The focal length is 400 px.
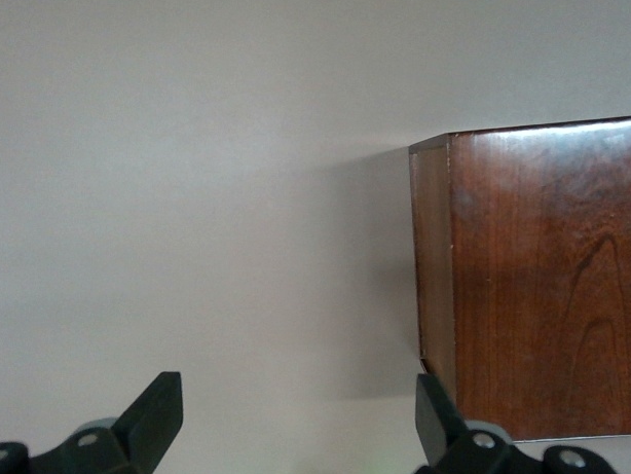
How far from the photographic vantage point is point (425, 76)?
1.900ft

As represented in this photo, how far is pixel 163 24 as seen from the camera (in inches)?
23.10

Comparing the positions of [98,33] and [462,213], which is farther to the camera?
[98,33]

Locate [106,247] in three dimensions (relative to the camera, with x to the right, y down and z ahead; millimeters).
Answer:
(-337, 17, 646)

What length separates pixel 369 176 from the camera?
0.606 metres

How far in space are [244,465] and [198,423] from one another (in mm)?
111

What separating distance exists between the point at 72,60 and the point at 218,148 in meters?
0.251

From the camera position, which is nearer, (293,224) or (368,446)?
(293,224)

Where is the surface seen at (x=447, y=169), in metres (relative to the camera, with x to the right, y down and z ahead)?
(0.133, -0.068, 0.398)

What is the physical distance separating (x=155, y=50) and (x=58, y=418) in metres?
0.642

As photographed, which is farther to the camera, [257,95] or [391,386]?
[391,386]

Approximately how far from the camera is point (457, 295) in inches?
16.22

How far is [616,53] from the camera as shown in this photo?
56.1 cm

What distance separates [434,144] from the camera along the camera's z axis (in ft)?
1.453

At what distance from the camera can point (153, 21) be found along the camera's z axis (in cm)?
58.7

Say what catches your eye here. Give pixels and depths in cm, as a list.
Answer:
- box (547,282): 40.4 cm

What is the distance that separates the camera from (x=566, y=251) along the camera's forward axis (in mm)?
398

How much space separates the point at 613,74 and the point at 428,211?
0.356m
